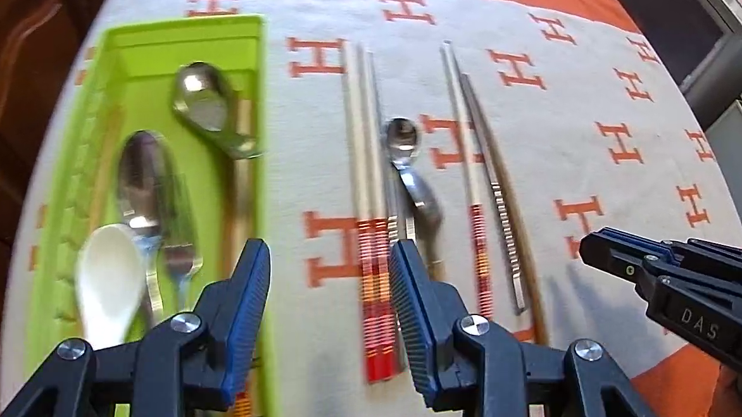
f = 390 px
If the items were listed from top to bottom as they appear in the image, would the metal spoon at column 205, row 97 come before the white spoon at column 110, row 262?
yes
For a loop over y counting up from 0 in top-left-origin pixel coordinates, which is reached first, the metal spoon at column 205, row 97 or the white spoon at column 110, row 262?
the metal spoon
